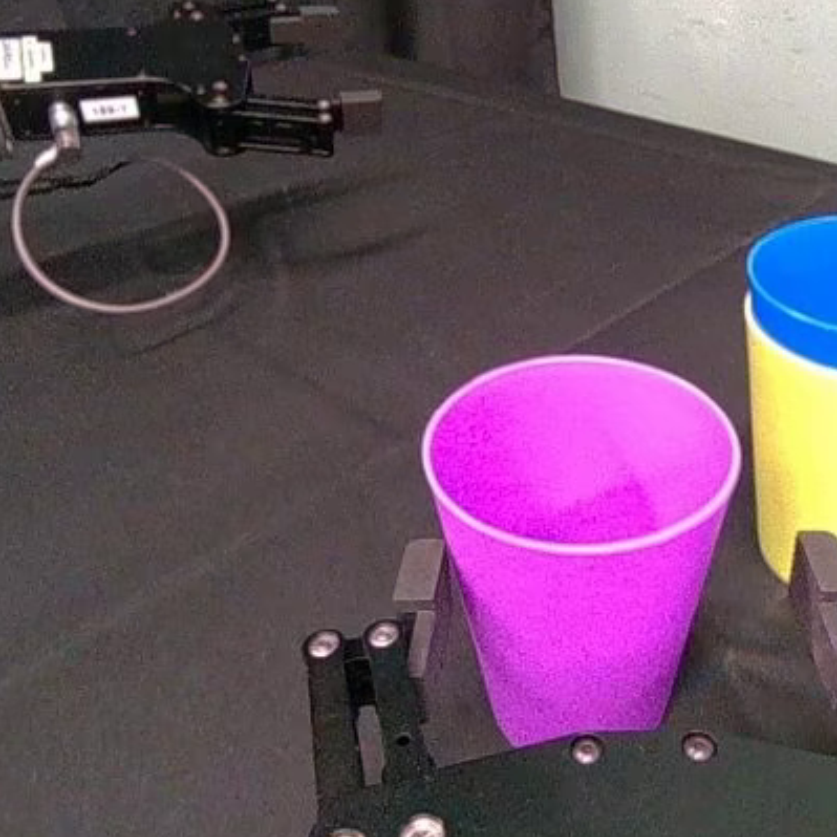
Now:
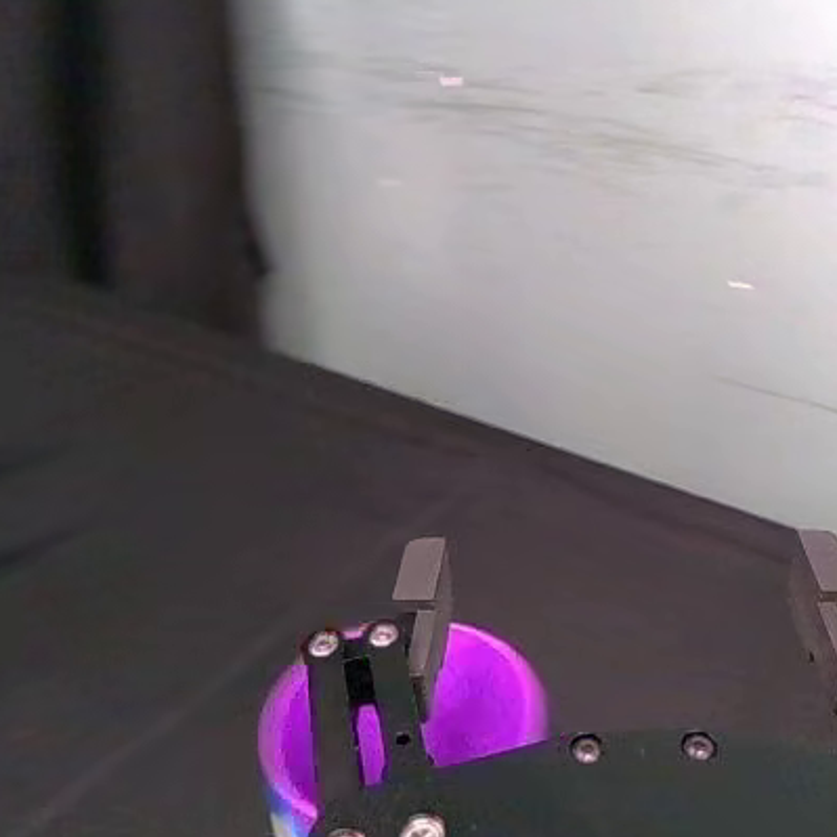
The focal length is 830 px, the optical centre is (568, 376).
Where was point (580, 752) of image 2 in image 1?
on the gripper
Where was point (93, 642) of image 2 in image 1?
[471, 296]
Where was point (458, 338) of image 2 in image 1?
[745, 119]
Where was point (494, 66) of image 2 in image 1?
out of view
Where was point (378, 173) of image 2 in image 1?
out of view
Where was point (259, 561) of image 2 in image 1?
[604, 250]
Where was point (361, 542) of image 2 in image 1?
[701, 240]
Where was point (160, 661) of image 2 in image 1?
[532, 312]
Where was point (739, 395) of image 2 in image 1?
out of view
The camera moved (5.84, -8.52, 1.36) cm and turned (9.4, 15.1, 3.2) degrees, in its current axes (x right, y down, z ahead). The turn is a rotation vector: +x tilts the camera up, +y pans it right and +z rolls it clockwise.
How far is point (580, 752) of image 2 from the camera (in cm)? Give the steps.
Match in image 1: it moves with the camera, so can't triangulate
Depth ~ 12.3 cm
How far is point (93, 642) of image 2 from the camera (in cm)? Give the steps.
Match in image 1: (471, 296)
Lens distortion: small
Without the rotation = (471, 296) rotated by (-9.4, -15.1, -3.2) degrees = (236, 445)
Disparity in y = 445 - 642 = -197 px
Pixels from centre = 445 - 376 = 69 px
Depth = (focal length * move down - pixels from centre * move ahead) / disparity = (830 * (-8.52) - 69 * 1.36) / (-197) = (-7071.6 - 93.84) / (-197) = -7165.44 / (-197) = 36.4 cm
